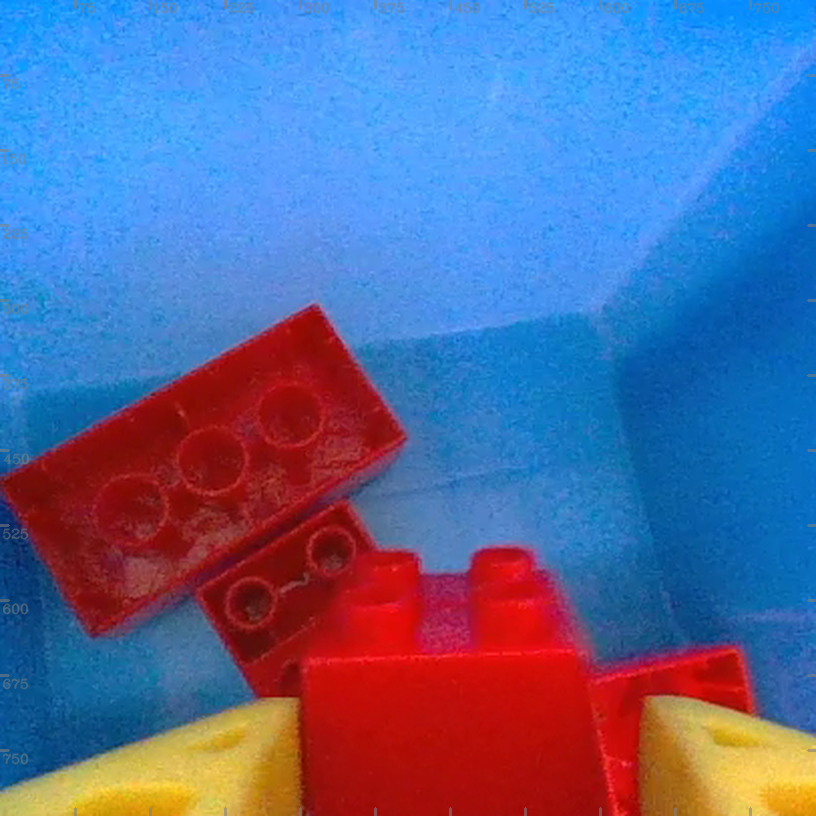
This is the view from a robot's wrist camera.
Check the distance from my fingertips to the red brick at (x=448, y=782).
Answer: approx 0.8 cm
